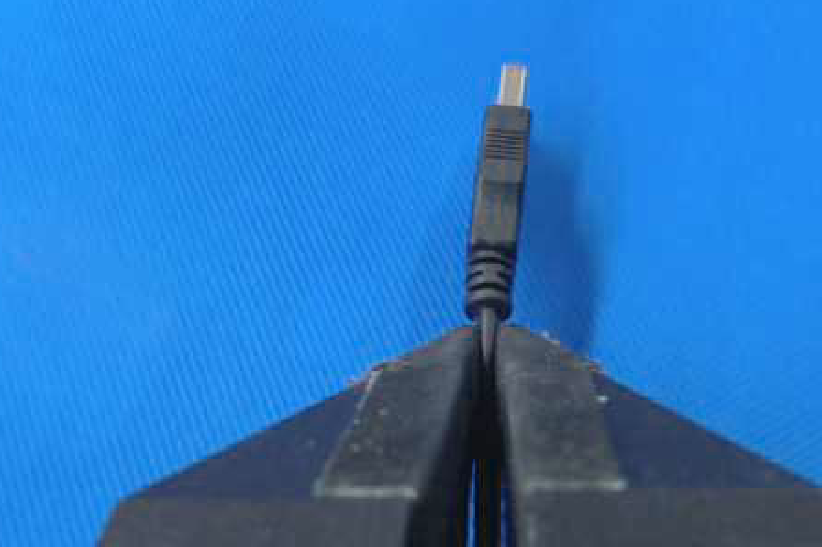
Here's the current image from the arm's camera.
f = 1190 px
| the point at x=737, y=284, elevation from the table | 0 inches |
